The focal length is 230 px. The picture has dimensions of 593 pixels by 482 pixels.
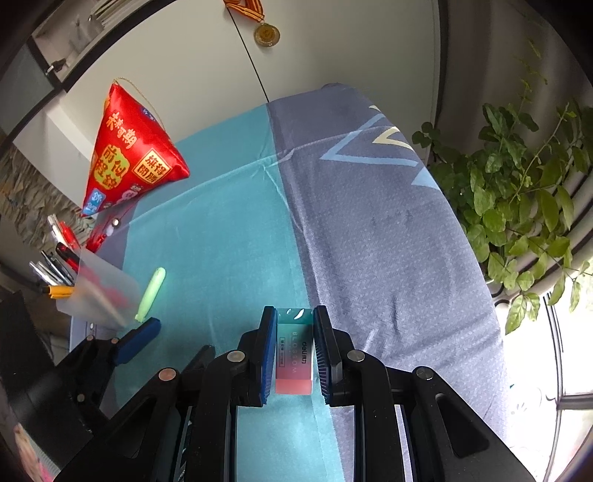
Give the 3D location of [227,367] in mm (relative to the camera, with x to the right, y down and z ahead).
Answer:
(-23, 40, 71)

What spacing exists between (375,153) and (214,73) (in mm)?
476

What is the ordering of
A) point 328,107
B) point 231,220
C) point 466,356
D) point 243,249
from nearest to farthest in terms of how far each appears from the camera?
point 466,356, point 243,249, point 231,220, point 328,107

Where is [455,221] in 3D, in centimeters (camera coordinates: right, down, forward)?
(14.8, -3.0, 17.1)

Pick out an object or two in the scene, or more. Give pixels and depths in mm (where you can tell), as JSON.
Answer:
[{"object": "pen cup", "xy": [98, 297]}, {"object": "teal-to-pink eraser", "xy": [294, 350], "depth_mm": 110}, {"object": "leafy plant", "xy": [519, 207]}, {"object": "highlighter", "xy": [150, 293], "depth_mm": 215}]

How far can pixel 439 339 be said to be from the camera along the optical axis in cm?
13.5

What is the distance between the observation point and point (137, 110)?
23.0cm

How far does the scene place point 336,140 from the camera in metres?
0.248

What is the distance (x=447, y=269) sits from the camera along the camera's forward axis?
6.13 inches

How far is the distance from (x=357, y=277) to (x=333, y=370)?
0.111 meters

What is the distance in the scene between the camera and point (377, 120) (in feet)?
0.818

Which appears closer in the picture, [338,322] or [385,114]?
[338,322]

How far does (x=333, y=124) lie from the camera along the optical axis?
0.873 ft

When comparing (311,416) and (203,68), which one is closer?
(311,416)

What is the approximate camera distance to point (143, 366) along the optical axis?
0.608ft

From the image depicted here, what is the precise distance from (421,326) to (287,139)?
0.263 metres

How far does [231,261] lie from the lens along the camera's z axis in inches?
8.39

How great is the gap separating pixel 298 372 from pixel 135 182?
1.094 feet
